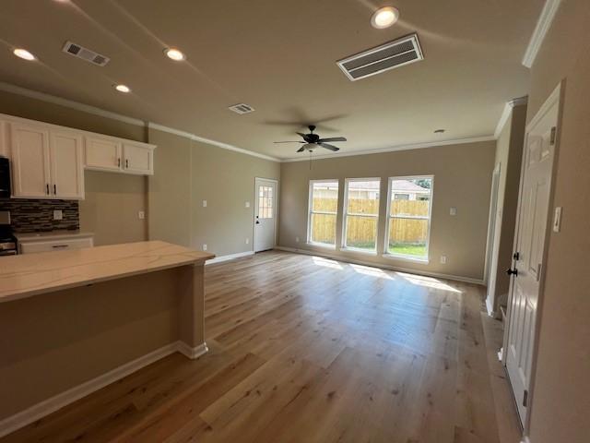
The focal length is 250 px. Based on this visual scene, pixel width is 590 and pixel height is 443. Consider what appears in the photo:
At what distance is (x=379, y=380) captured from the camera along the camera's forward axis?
2.06m

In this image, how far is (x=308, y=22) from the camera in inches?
71.9

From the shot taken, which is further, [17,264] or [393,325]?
[393,325]

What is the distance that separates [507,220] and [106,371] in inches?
175

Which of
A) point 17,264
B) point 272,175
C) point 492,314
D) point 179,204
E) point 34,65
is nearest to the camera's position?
point 17,264

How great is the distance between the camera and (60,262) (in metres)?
1.84

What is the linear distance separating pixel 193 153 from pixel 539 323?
544 cm

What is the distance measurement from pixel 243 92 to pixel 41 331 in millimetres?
2832

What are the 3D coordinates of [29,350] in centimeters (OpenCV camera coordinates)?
(-168, 82, 159)

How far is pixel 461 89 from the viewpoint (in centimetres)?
275

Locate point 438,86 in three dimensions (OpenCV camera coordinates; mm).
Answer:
(1546, -1456, 2697)

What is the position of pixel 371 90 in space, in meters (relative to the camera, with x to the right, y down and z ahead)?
(0.87, -1.48, 2.84)

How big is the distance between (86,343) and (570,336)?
112 inches

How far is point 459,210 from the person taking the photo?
15.8 feet

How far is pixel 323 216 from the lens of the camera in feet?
22.4

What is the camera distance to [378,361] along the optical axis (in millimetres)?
2311

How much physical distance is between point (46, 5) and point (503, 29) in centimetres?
326

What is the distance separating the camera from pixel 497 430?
5.32ft

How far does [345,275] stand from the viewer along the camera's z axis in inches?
197

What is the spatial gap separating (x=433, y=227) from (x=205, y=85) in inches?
188

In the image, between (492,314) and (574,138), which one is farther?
(492,314)

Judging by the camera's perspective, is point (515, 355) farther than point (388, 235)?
No

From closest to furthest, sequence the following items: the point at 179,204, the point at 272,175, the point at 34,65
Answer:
the point at 34,65 → the point at 179,204 → the point at 272,175
